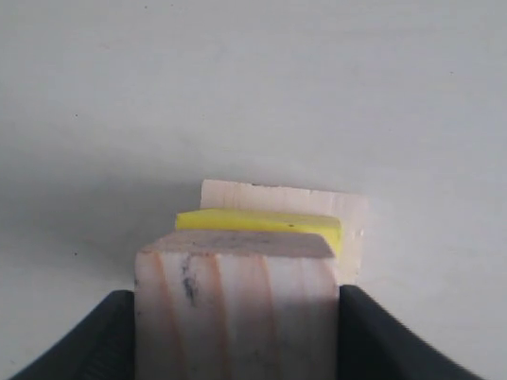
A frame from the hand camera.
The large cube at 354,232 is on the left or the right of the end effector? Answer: right
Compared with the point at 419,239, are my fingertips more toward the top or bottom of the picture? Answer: bottom
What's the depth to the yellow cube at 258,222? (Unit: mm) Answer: ~169 millimeters
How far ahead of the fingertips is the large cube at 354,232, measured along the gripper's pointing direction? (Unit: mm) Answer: ~94 millimeters
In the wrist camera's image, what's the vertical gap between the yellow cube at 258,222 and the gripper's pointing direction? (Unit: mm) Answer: up by 5 millimeters
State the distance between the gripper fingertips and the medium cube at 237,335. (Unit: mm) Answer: ~10 millimeters
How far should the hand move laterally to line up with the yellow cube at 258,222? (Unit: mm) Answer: right by 10 millimeters
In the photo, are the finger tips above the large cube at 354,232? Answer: no
